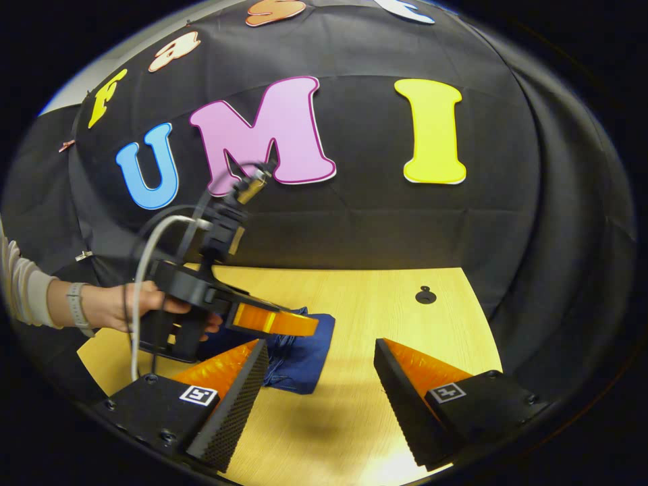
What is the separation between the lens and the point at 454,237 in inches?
20.56

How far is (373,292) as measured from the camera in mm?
550

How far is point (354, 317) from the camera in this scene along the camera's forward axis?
47.6 cm

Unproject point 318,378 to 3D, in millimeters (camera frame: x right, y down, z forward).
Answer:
(-6, 279, 323)

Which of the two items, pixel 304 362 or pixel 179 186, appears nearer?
pixel 304 362

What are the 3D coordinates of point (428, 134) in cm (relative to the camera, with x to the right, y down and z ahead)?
(23.2, -26.9, 37.8)

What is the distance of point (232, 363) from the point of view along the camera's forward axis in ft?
0.346

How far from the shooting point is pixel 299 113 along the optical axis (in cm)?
40.3

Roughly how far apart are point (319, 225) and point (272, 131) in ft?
0.986

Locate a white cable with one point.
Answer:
[140,270]

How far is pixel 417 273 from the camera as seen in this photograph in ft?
1.947

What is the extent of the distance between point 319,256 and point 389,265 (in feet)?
0.699

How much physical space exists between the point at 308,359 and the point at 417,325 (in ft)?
0.814

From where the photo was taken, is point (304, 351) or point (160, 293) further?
point (304, 351)

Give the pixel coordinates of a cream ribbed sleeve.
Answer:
(19, 287)

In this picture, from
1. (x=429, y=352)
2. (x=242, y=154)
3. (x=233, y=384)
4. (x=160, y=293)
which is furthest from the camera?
(x=242, y=154)

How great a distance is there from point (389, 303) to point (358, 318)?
9.3 cm

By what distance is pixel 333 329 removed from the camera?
44.5cm

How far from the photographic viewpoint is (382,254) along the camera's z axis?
0.600 meters
